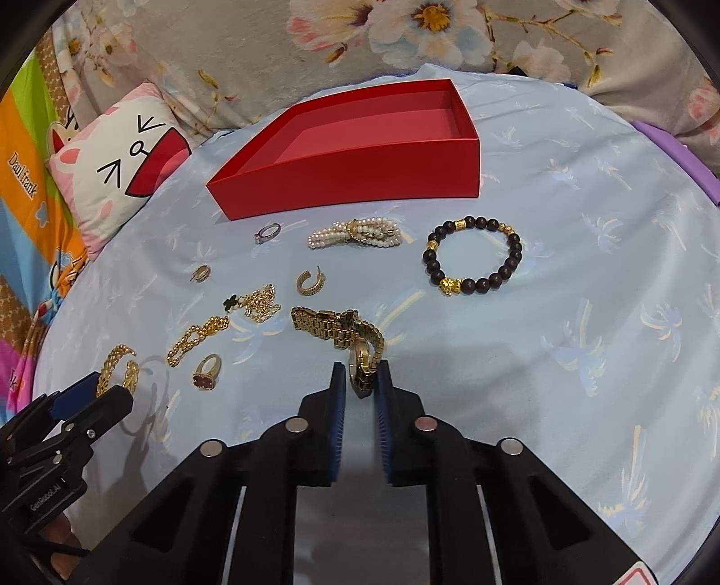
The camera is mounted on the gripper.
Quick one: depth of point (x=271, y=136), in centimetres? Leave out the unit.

30.9

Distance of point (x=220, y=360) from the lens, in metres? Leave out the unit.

0.154

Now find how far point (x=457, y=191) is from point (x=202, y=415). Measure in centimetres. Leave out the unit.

22.9

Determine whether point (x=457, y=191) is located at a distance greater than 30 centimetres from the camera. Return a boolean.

False

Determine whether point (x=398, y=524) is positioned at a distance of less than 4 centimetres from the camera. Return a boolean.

False

